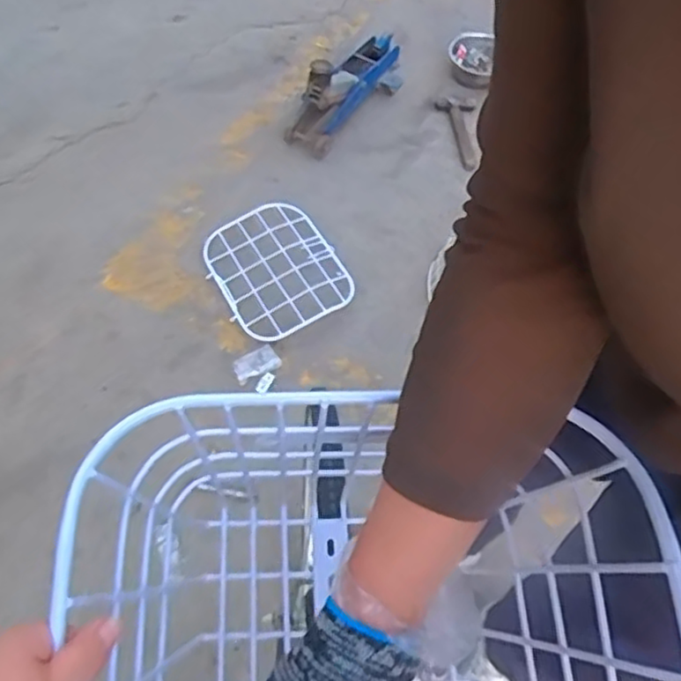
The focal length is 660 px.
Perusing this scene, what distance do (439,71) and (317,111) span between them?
40.0 centimetres

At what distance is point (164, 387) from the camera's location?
4.496 feet

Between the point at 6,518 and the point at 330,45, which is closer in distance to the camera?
the point at 6,518

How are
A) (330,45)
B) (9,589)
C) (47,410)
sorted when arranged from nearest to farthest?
(9,589)
(47,410)
(330,45)

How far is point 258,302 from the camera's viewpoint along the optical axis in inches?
56.45

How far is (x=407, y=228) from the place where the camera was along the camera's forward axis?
1.595 metres

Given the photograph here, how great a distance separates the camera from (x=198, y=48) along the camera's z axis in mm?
1911

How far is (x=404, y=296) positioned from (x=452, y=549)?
1.129 metres

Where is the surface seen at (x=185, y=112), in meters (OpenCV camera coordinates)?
(-0.430, -0.635, 1.753)

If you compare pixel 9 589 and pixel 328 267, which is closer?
pixel 9 589

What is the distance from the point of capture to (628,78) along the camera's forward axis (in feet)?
0.645

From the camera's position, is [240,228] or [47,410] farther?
[240,228]

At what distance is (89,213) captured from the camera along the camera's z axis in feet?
5.171

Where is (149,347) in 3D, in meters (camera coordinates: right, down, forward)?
(-0.409, 0.013, 1.387)

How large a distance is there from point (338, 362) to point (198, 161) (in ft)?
2.199

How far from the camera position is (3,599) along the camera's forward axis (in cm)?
112.0

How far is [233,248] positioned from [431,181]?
53.8cm

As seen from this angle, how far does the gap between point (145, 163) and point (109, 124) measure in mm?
174

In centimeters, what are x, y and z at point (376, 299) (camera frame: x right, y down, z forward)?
(7.7, -9.6, 148.4)

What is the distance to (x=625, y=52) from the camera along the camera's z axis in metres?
0.195

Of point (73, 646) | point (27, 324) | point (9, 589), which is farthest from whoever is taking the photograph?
point (27, 324)

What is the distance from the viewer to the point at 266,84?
1.901m

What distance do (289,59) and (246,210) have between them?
0.603 meters
